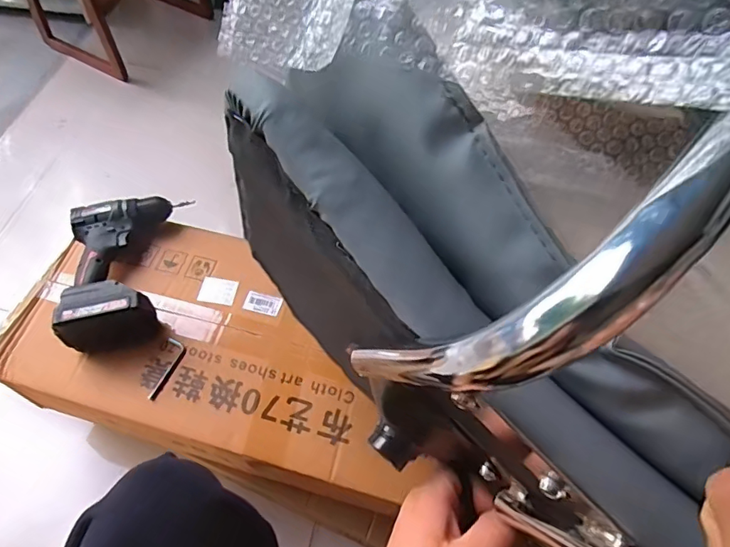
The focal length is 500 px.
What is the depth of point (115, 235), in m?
0.644
